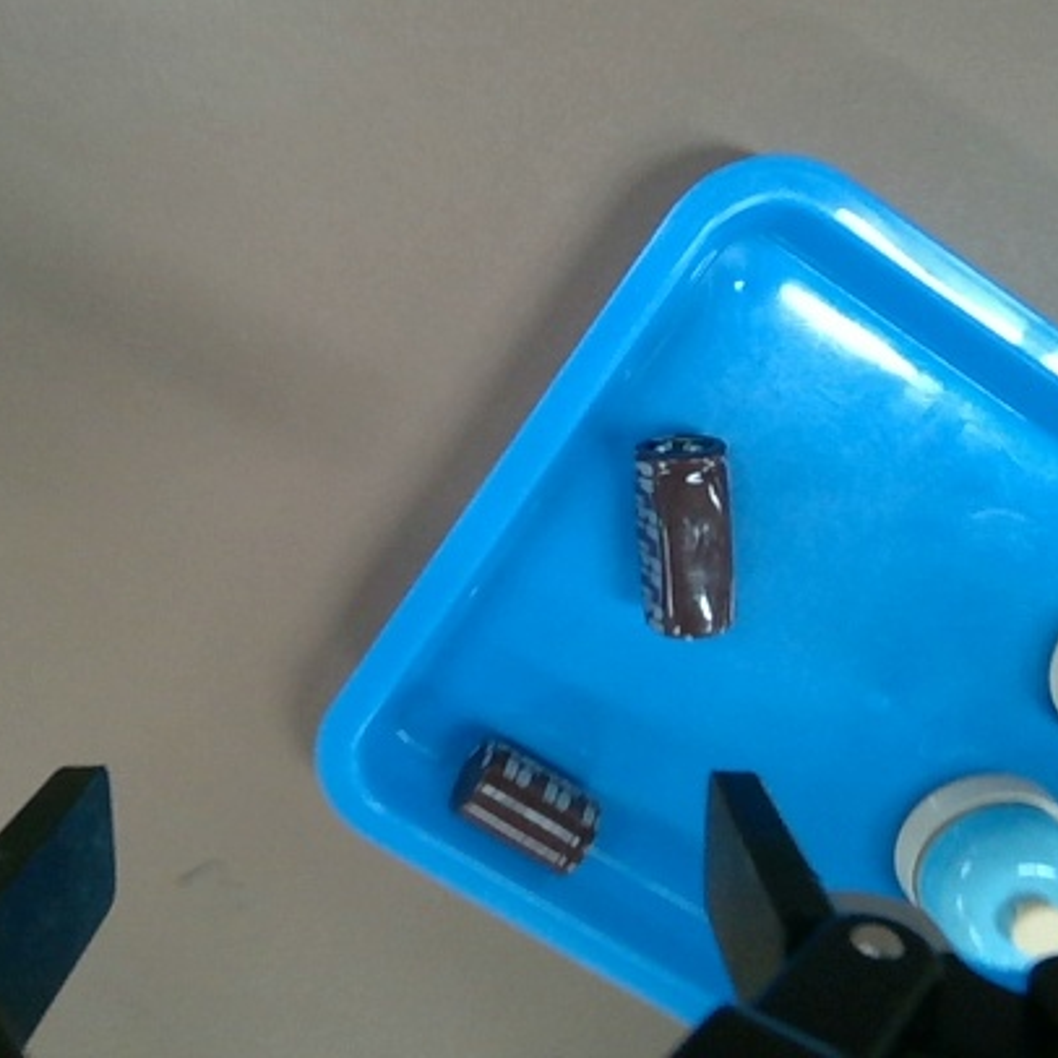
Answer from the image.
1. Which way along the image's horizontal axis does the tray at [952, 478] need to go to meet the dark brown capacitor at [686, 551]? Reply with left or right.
Left.
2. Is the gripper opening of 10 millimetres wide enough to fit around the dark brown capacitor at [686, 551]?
No.
